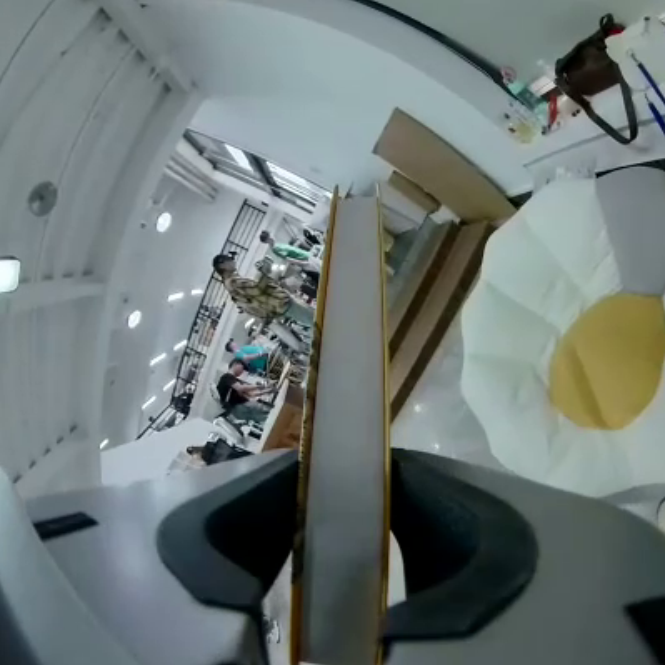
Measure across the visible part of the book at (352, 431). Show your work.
Actual size ≈ 3.3 cm
Opposite edges: (303, 429), (388, 433)
Size in the image = √((388 - 303)² + (433 - 429)²) = 85 px
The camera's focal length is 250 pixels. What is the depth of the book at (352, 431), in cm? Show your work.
Depth = focal length · actual size / size in the image = 250 · 3.3 / 85 = 9.7 cm
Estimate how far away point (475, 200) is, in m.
1.618
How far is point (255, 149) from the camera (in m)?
2.740
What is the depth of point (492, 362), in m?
0.754
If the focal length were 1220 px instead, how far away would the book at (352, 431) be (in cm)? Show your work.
Depth = focal length · actual size / size in the image = 1220 · 3.3 / 85 = 47.4 cm
